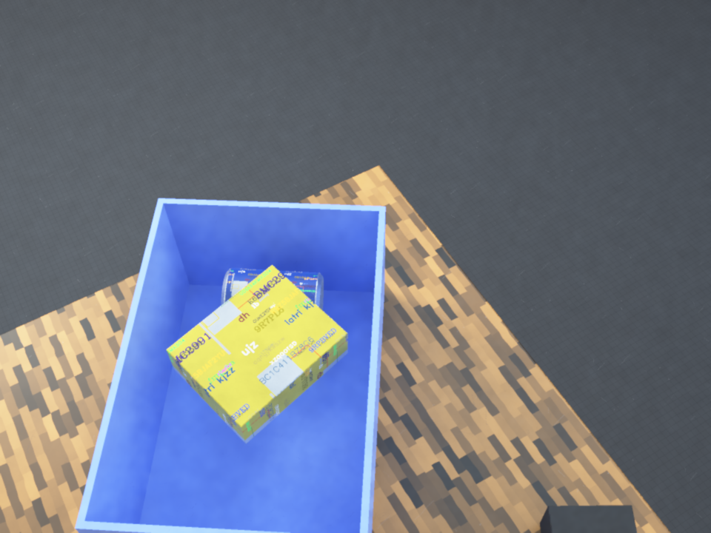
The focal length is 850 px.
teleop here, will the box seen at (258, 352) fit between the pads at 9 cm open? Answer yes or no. no
